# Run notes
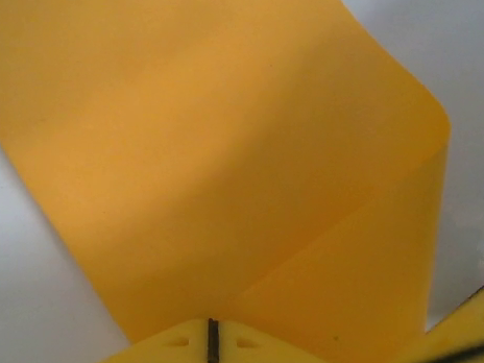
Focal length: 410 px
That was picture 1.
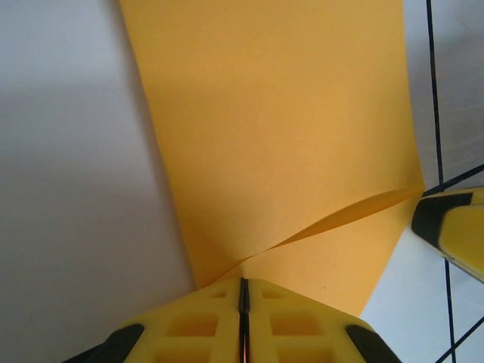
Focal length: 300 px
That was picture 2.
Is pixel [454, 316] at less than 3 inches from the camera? no
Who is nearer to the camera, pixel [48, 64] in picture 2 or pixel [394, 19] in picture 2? pixel [48, 64] in picture 2
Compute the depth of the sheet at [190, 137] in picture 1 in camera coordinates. 3.9 inches
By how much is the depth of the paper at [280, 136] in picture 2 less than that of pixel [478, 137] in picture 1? 1.0 inches
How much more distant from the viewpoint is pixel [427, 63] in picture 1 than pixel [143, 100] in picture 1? 1.1 inches
